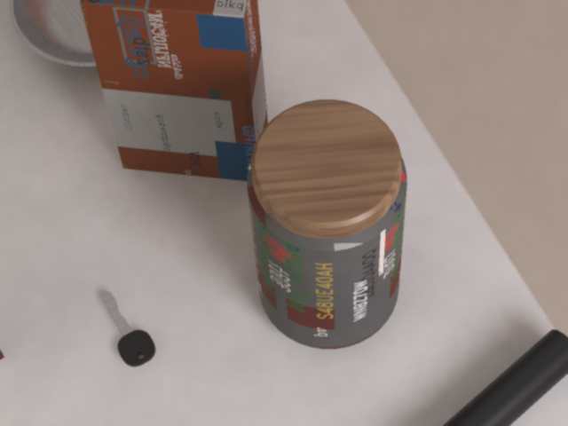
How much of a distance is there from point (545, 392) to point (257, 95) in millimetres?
235

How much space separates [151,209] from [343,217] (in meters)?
0.21

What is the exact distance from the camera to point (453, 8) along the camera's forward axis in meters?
1.96

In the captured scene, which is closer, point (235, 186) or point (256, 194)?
point (256, 194)

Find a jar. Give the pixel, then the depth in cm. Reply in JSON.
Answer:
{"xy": [327, 222], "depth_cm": 70.0}

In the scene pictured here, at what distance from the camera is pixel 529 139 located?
72.98 inches

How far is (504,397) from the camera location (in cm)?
78.3

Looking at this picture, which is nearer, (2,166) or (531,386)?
(531,386)

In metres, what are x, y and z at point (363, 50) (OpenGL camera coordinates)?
(0.052, 0.106, -0.931)

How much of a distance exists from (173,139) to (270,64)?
0.354ft

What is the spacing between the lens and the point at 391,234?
2.411 ft

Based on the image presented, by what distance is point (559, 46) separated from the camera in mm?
1923

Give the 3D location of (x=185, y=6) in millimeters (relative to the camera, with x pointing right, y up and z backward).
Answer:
(-51, 107, -740)

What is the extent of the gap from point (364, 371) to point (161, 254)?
0.14 meters

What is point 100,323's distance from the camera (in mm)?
842

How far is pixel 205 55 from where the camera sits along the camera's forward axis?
77.1cm

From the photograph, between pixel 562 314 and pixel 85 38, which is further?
pixel 562 314

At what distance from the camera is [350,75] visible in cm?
92.1
